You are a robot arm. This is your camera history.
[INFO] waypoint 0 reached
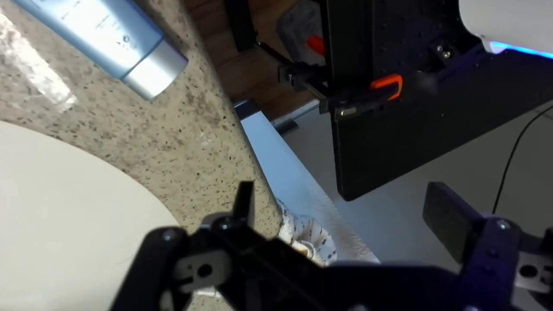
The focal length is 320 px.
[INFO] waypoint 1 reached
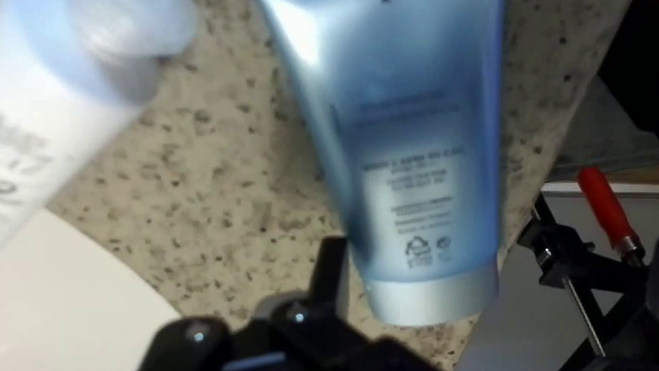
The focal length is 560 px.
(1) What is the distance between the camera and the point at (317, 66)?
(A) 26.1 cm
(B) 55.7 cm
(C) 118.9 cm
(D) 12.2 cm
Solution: D
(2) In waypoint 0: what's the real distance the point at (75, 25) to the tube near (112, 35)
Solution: 1.9 cm
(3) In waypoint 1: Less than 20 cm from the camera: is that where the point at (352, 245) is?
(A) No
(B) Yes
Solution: B
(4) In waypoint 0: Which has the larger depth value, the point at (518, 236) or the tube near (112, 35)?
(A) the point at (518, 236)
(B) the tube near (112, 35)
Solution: B
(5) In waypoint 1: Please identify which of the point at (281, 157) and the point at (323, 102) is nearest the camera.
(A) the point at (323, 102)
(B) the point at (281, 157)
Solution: A
